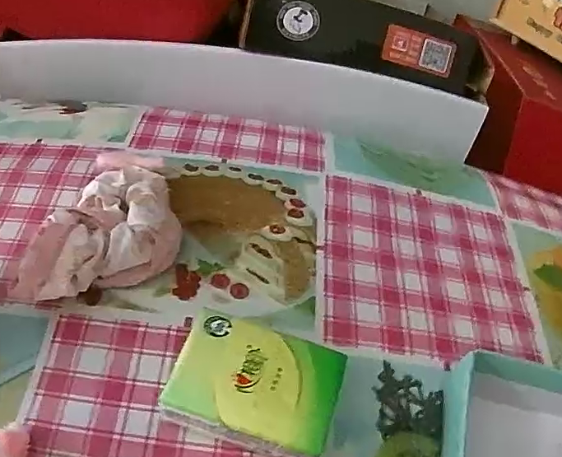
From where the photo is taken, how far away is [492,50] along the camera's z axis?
0.487 metres

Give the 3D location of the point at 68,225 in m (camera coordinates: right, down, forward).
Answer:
(-0.091, -0.005, 0.208)

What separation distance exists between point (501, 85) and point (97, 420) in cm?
44.8

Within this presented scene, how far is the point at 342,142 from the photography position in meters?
0.342

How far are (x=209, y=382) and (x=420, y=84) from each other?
30.0 cm

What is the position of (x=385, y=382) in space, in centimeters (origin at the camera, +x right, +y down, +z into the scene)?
(4.7, 6.7, 21.4)

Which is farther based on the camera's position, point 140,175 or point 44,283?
point 140,175

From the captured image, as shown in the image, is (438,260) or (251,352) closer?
(251,352)

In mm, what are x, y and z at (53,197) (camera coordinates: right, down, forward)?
(-127, -24, 268)

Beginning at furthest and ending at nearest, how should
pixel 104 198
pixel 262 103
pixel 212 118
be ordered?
pixel 262 103 → pixel 212 118 → pixel 104 198

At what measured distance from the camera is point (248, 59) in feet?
1.203

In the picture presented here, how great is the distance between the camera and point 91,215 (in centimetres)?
22.6

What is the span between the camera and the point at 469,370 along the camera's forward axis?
18.6 centimetres

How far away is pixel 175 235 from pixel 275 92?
0.584 feet

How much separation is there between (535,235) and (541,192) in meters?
0.071

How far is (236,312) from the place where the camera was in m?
0.228

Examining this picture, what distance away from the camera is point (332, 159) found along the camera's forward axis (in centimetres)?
32.4

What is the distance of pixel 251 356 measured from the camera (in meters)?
0.187

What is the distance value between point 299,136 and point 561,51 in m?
0.372

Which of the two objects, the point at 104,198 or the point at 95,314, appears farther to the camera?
the point at 104,198

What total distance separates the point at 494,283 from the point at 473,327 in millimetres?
42

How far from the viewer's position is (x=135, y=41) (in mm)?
363

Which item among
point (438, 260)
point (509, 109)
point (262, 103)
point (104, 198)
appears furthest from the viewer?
point (509, 109)
